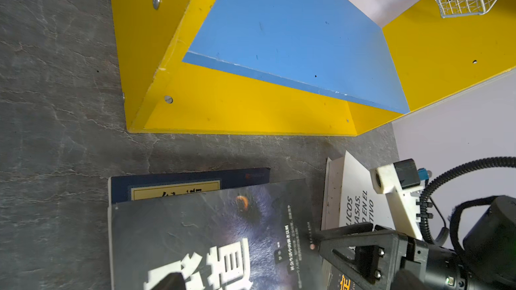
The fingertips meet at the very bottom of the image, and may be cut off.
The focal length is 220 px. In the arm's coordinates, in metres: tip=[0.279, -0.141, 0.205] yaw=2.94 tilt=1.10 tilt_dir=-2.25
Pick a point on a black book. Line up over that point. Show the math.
Black book: pixel (232, 238)
Where the gripper would land: (150, 281)
Offset right in the image ≈ 0.048 m
Offset up in the image ≈ 0.035 m
Image right, in the arm's axes = (cos(yaw), sin(yaw)) = (cos(2.94), sin(2.94)) = (-0.980, 0.200)
Image up, in the arm's axes = (-sin(yaw), cos(yaw)) = (-0.200, -0.980)
Move = offset right × image right + offset up × image up = 0.048 × (-0.980, 0.200) + 0.035 × (-0.200, -0.980) = (-0.054, -0.025) m
Goal = tip + move = (0.279, -0.141) + (-0.054, -0.025) = (0.225, -0.166) m
Length of the move = √((-0.054)² + (-0.025)²) = 0.060 m
Lined up before the move (within 0.02 m)? 0.060 ≥ 0.02, so no
